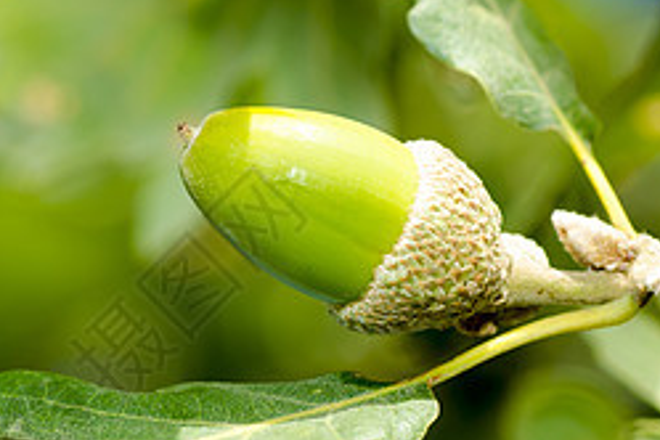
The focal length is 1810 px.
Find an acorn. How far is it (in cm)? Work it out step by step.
Location: (356, 218)
Opposite edges: (181, 133), (531, 298)
Span in pixels = sqrt((531 - 181)**2 + (298 - 133)**2) = 387 px
Actual span ~ 3.1 cm
Distance from the camera = focal length * actual span / span in pixels = 1810 * 3.1 / 387 = 14.5 cm
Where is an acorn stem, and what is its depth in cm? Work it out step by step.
Location: (555, 282)
Opposite edges: (510, 269), (637, 292)
Span in pixels = sqrt((637 - 510)**2 + (292 - 269)**2) = 129 px
Actual span ~ 1.1 cm
Distance from the camera = focal length * actual span / span in pixels = 1810 * 1.1 / 129 = 15.4 cm
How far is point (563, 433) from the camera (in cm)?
15.3
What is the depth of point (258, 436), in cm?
14.4
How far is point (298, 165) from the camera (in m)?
0.145
